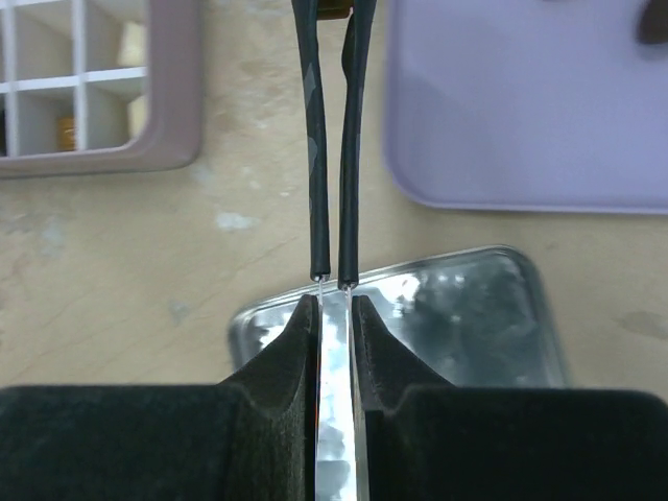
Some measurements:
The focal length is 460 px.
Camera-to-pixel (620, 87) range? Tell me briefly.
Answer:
Approximately 238 mm.
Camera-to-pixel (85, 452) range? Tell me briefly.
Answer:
Approximately 31 mm.
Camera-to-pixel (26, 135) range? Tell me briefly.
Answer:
Approximately 266 mm.
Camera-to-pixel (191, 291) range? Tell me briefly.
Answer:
Approximately 296 mm.
